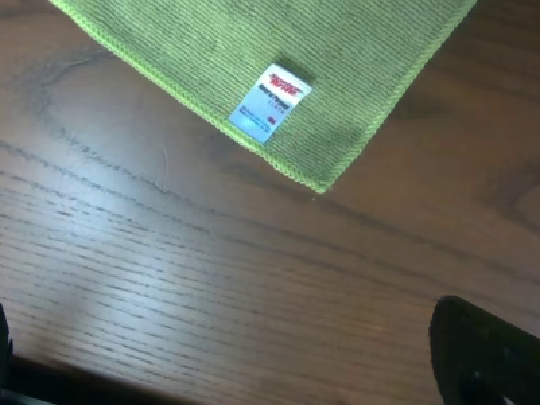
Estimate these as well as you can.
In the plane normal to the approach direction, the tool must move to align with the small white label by 3.0 cm right and 2.0 cm up.
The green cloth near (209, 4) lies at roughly 19.9 cm from the camera.
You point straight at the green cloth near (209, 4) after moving 0.2 cm left and 5.8 cm up.
